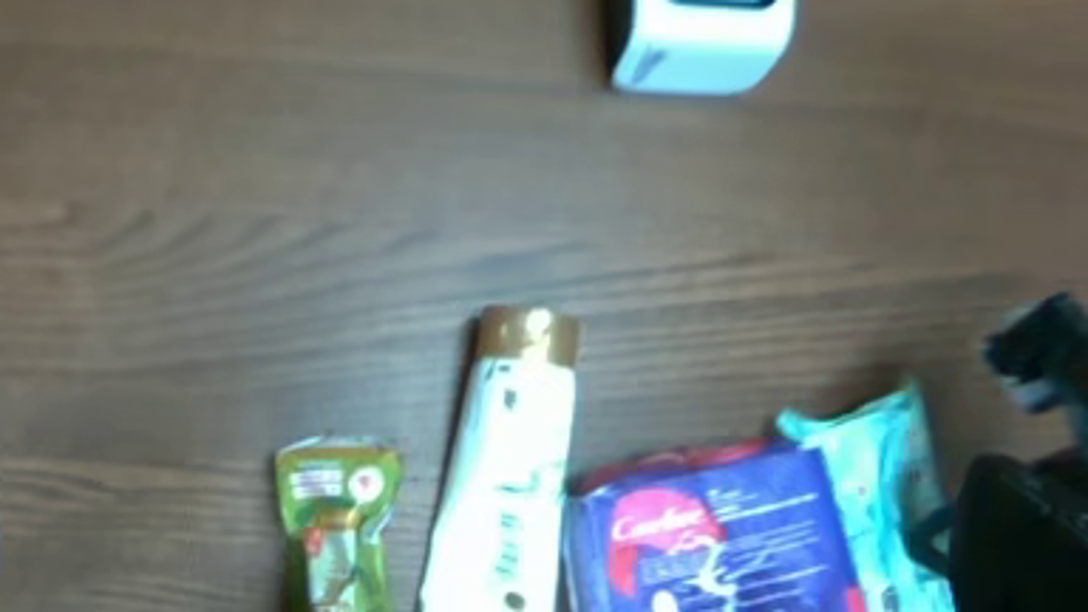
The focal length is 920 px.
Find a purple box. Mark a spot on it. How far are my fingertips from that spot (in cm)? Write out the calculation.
Where the fingertips would meet: pixel (451, 504), depth ~ 9.5 cm
Purple box: pixel (718, 596), depth ~ 39.6 cm
Forward = object depth - fingertip depth = 39.6 - 9.5 = 30.1 cm
Right of the fingertips ~ 11.2 cm
Down from the fingertips ~ 14.7 cm
Straight-line distance = sqrt(forward**2 + right**2 + down**2) = sqrt(30.1**2 + 11.2**2 + 14.7**2) = 35.3 cm
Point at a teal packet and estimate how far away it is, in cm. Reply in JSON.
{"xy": [874, 446], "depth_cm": 46.6}
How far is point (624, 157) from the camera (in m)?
0.520
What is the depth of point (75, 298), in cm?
44.6
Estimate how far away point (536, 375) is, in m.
0.429
